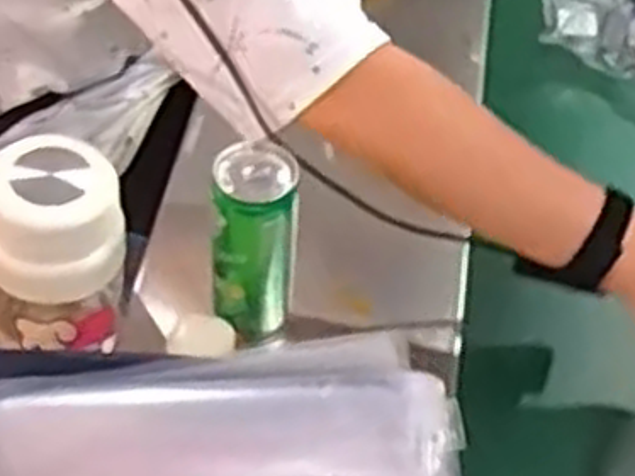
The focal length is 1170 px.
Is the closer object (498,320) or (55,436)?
(55,436)

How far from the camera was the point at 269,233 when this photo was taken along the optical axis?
2.515 feet

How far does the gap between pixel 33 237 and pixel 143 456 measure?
19.2 centimetres

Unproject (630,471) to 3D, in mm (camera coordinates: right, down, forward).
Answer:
(204, 152, 773)

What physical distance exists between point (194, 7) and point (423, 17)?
0.354 metres

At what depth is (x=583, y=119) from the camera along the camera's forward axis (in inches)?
42.23

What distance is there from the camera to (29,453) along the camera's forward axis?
658 mm

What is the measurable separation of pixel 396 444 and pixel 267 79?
10.99 inches

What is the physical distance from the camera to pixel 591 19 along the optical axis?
107.0 centimetres

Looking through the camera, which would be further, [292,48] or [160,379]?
[292,48]

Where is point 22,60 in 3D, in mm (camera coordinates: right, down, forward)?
(-256, -154, 1006)

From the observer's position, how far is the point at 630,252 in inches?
29.97

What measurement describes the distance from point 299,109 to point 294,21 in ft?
0.195

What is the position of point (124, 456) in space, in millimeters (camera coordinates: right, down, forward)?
(-109, 123, 656)

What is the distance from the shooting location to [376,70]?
759mm

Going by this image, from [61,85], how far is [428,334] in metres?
0.403

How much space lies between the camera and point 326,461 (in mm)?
634

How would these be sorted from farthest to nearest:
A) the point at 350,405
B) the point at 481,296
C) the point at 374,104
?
the point at 481,296 > the point at 374,104 > the point at 350,405

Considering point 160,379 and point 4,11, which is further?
point 4,11

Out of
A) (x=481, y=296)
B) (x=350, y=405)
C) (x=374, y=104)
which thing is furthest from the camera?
(x=481, y=296)

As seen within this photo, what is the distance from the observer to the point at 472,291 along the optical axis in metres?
0.885

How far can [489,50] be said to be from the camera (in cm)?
108.8

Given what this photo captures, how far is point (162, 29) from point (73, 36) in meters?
0.169
